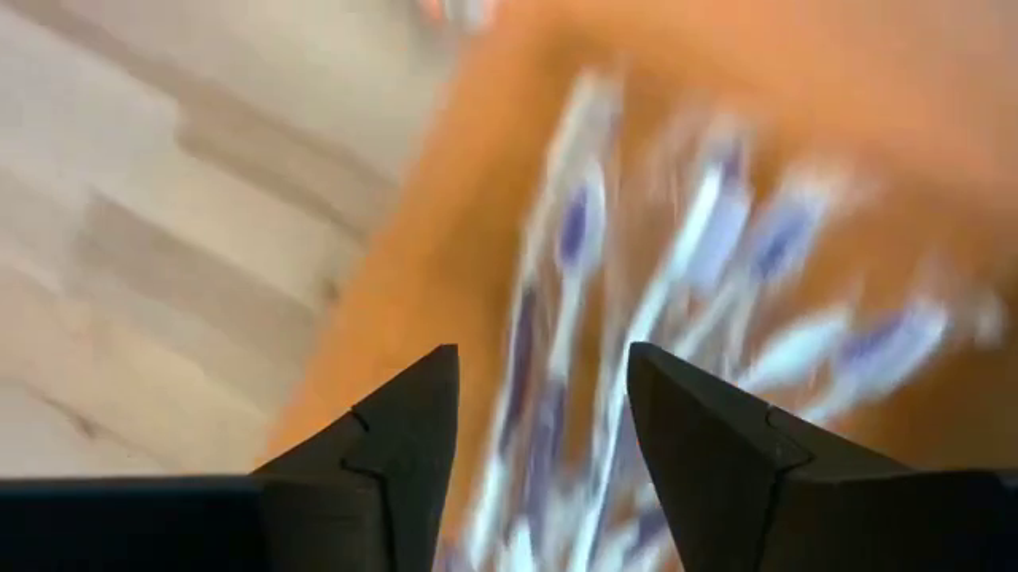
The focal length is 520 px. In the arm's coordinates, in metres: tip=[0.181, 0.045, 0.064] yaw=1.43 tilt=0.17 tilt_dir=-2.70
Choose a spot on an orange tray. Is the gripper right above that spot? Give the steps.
Orange tray: at (748, 96)
Where the gripper would land: (557, 290)
Gap right in the image ~ 0.059 m
Gap up in the image ~ 0.065 m
Image right, in the arm's axes = (cos(yaw), sin(yaw)) = (cos(1.43), sin(1.43)) = (0.140, 0.990)
Image up, in the arm's axes = (-sin(yaw), cos(yaw)) = (-0.990, 0.140)
Move = gap right * image right + gap up * image up = 0.059 * (0.140, 0.990) + 0.065 * (-0.990, 0.140) = (-0.056, 0.068) m
Target = tip + move = (0.181, 0.045) + (-0.056, 0.068) = (0.125, 0.113) m
Length of the move = sqrt((-0.056)**2 + 0.068**2) = 0.088 m
Lined up (within 0.02 m)? 0.088 >= 0.02, so no
